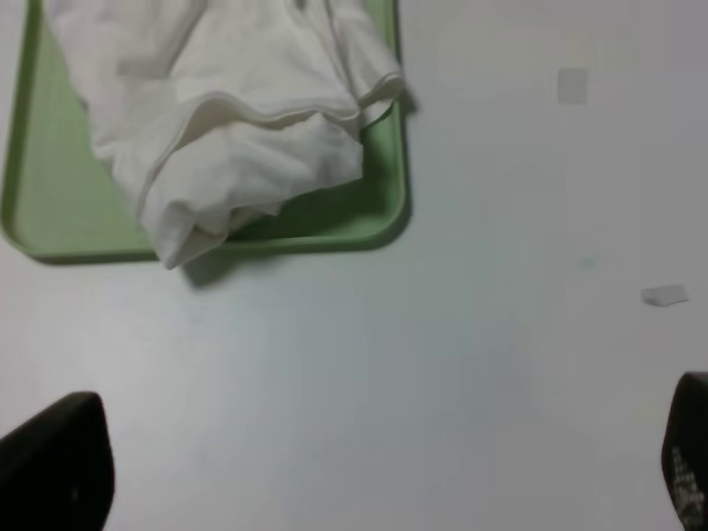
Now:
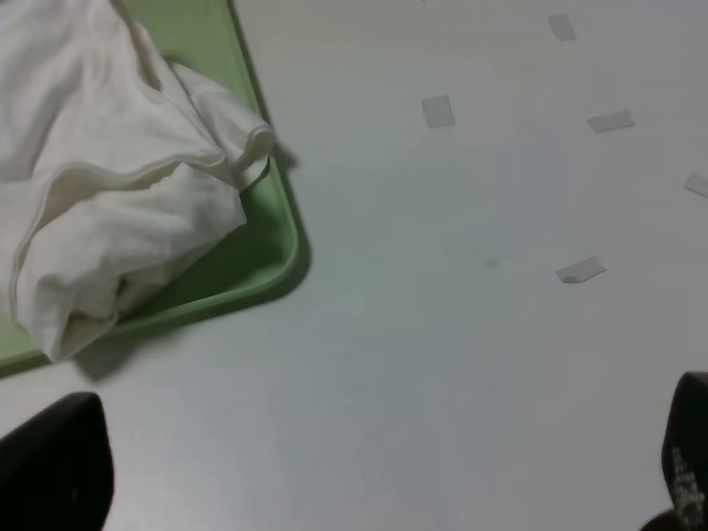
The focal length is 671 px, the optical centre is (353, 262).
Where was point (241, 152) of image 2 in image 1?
[369, 90]
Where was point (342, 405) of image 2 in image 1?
[411, 368]
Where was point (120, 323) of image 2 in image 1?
[228, 241]
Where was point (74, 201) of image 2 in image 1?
[211, 127]
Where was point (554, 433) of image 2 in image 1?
[594, 443]
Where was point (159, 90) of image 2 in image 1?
[304, 8]
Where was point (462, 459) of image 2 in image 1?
[507, 445]
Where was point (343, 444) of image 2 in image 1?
[405, 403]
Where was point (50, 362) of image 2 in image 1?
[160, 258]
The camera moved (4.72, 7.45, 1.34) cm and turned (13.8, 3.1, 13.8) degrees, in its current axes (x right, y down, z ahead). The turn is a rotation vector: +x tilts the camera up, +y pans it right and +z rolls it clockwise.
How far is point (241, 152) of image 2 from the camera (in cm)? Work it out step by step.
In image 1: (369, 90)
Lens distortion: small
Without the rotation = (369, 90) rotated by (-13.8, -3.1, -13.8) degrees = (312, 259)
Shift in y = 259 - 152 = 107 px
Pixels from centre = 259 - 262 = -3 px
Depth = (focal length × move down - pixels from centre × move ahead) / shift = (671 × 7.45 - (-3) × 1.34) / 107 = (4998.95 - (-4.02)) / 107 = 5002.97 / 107 = 46.8 cm
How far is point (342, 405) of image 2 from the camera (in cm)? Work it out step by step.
In image 1: (411, 368)
Lens distortion: small
Without the rotation = (411, 368) rotated by (-13.8, -3.1, -13.8) degrees = (423, 527)
Shift in y = 527 - 405 = 122 px
Pixels from centre = 527 - 262 = 265 px
Depth = (focal length × move down - pixels from centre × move ahead) / shift = (671 × 7.45 - 265 × 1.34) / 122 = (4998.95 - 355.1) / 122 = 4643.85 / 122 = 38.1 cm
